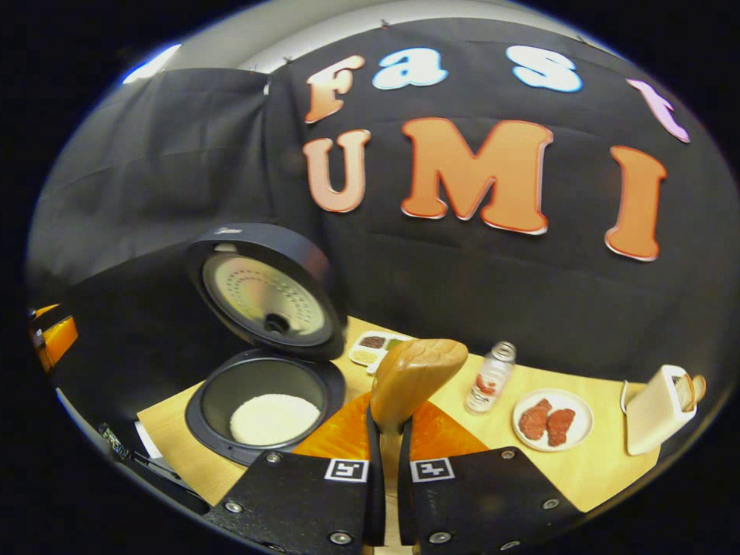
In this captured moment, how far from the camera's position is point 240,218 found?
2.952ft

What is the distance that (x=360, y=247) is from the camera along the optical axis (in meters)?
0.74

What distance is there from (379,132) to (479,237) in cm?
41.9

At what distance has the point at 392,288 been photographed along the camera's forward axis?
726 millimetres

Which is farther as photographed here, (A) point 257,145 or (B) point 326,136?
(A) point 257,145

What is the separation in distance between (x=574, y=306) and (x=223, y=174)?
1.27 meters

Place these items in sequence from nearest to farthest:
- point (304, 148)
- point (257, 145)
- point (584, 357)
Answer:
1. point (584, 357)
2. point (304, 148)
3. point (257, 145)

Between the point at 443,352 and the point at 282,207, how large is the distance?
0.95 metres

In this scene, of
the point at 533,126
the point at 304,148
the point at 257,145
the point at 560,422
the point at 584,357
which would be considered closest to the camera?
the point at 560,422

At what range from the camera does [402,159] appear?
570 millimetres

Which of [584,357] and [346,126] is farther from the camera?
[346,126]

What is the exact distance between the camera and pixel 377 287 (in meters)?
0.76

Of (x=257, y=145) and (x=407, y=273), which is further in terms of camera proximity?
(x=257, y=145)

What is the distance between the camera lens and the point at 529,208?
445 millimetres

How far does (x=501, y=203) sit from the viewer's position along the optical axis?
0.48 m

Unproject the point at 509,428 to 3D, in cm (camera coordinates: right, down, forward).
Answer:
(25.9, 32.5, 33.1)

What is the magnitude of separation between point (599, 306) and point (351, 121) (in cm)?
88.5

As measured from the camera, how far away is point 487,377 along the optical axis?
0.35 m

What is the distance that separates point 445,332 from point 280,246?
585 mm

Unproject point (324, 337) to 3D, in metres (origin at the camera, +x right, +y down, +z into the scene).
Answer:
(-0.057, 0.084, 0.299)

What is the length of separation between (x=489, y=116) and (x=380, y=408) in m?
0.64

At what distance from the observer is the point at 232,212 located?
867mm

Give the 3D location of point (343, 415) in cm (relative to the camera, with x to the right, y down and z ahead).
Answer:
(-1.4, 7.8, 10.5)
